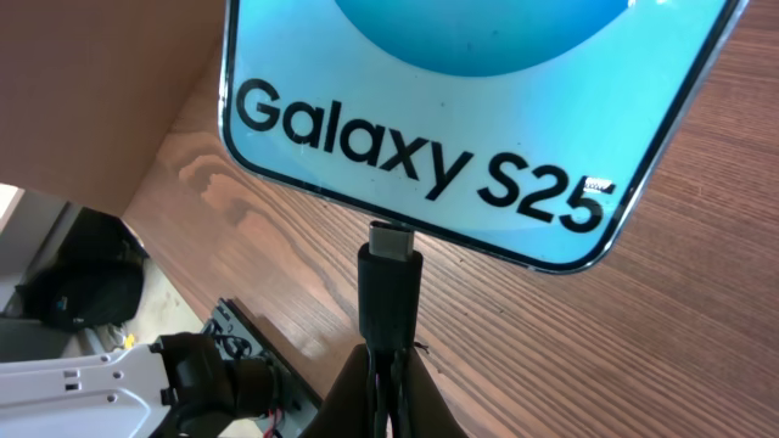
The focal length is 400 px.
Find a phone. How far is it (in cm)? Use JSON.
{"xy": [469, 116], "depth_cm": 6.1}
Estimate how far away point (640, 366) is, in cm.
30.5
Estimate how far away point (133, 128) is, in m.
0.729
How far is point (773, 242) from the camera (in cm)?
28.7
